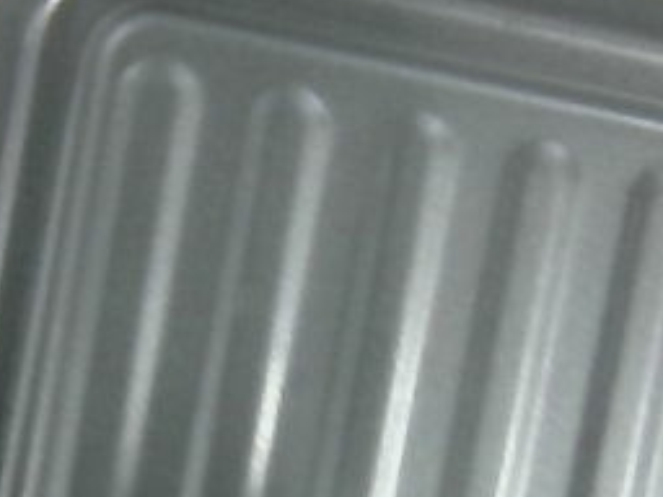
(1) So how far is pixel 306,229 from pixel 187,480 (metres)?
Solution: roughly 0.043 metres
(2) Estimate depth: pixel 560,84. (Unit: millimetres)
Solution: roughly 195 millimetres
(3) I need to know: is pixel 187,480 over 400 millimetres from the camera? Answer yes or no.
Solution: no
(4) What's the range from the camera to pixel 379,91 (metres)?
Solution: roughly 0.191 metres
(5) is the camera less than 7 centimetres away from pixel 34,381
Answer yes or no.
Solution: no
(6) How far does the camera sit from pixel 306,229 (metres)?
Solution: roughly 0.188 metres
